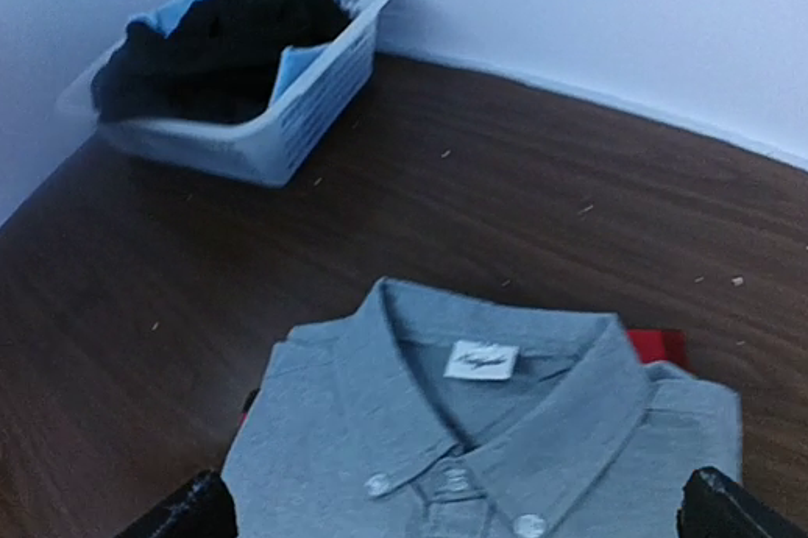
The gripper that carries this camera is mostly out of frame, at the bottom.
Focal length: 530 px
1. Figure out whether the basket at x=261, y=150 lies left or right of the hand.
left
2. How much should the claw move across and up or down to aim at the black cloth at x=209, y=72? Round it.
left by 0.22 m and up by 0.04 m
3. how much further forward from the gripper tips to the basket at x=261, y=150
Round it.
0.35 m
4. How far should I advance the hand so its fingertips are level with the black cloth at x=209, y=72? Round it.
0.39 m
